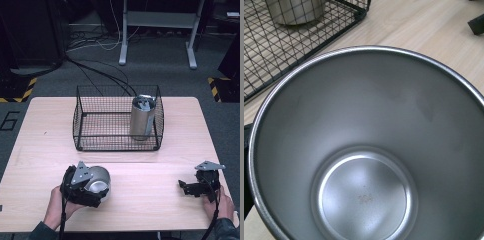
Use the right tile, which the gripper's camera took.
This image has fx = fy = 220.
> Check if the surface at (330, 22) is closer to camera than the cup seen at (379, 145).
No
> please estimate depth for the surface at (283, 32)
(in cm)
About 31.5 centimetres
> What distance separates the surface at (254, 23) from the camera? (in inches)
About 12.9 inches
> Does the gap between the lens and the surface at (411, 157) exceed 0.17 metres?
No
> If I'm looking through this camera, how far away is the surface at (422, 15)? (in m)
About 0.347 metres
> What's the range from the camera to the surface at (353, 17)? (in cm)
About 33.7 centimetres
